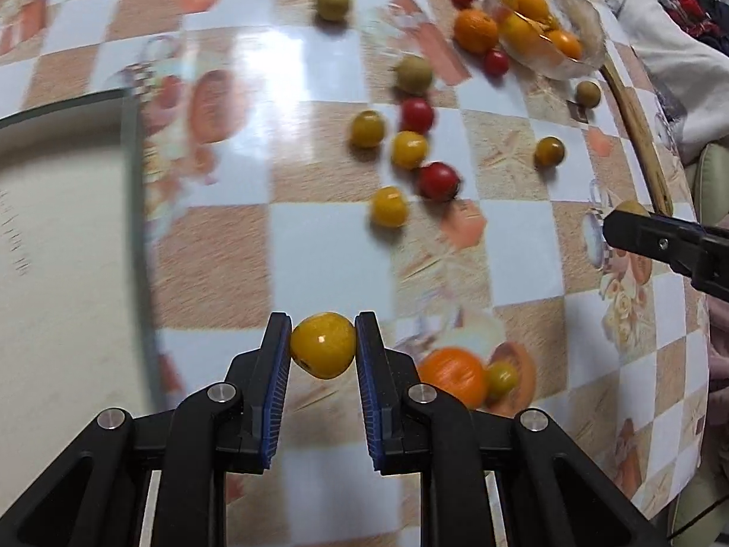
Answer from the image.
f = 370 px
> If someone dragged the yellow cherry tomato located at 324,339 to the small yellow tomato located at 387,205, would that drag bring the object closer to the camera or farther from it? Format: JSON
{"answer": "farther"}
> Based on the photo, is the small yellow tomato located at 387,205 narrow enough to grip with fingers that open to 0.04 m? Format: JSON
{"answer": true}
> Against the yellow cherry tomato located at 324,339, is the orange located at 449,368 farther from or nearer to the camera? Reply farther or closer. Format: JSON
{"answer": "farther"}
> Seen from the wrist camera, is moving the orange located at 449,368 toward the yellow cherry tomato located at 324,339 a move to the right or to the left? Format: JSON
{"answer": "left"}
